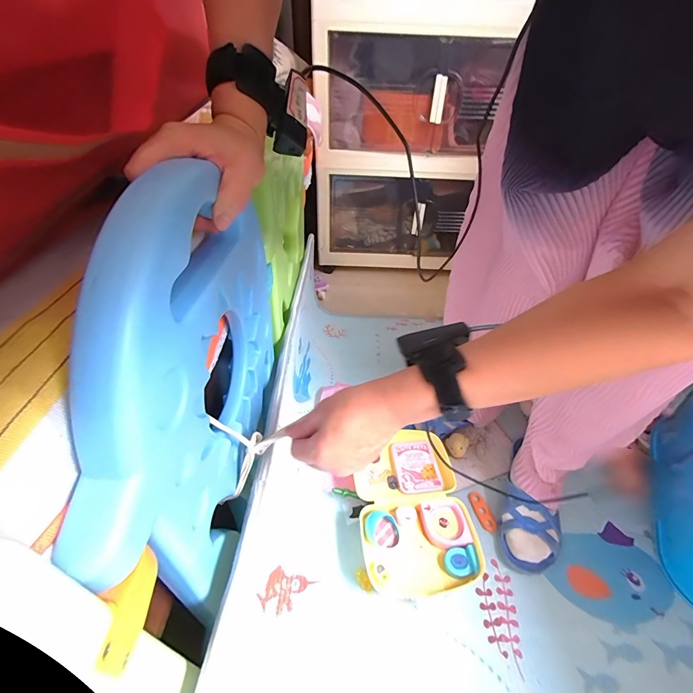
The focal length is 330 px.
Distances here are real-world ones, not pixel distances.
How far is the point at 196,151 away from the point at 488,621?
0.721 metres

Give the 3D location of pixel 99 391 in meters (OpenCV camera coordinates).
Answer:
(-0.124, 0.023, 0.168)

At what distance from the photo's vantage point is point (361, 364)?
926mm

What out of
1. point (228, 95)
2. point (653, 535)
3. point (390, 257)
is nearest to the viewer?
point (228, 95)

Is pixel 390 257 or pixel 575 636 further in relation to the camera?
pixel 390 257

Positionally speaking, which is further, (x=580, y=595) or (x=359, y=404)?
(x=580, y=595)

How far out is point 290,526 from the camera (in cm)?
60.2

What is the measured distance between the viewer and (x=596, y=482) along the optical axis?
70.2cm

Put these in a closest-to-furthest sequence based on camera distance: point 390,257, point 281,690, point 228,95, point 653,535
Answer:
1. point 228,95
2. point 281,690
3. point 653,535
4. point 390,257

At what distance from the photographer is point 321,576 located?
0.556 m

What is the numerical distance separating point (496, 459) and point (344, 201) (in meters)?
0.992

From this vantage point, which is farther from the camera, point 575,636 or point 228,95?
point 575,636

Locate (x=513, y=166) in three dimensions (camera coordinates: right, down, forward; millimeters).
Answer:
(232, -250, 465)

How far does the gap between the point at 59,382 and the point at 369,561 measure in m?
0.525

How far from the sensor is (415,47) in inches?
35.59

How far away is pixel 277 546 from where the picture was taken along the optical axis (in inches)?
22.55

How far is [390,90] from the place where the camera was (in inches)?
38.25

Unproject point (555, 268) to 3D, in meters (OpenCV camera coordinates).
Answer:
(0.317, -0.118, 0.506)

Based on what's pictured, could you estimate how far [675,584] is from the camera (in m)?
0.563

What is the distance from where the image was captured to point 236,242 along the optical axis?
330 mm

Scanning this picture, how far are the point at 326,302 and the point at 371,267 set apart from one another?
0.769 feet

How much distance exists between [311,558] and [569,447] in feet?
1.572

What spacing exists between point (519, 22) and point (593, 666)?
1303mm
